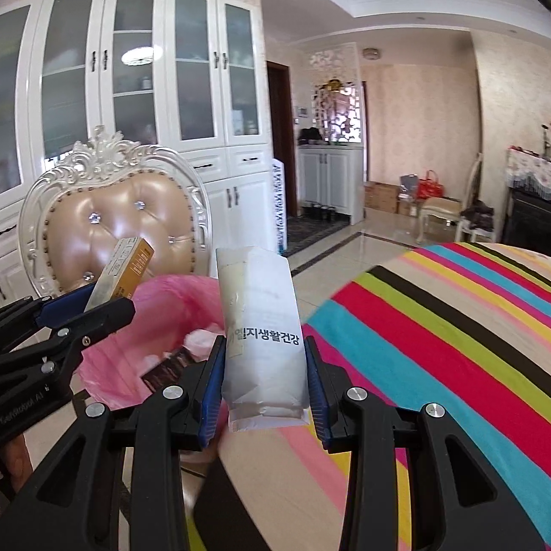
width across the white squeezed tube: 3 centimeters
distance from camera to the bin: 40 centimeters
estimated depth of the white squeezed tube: 11 centimeters
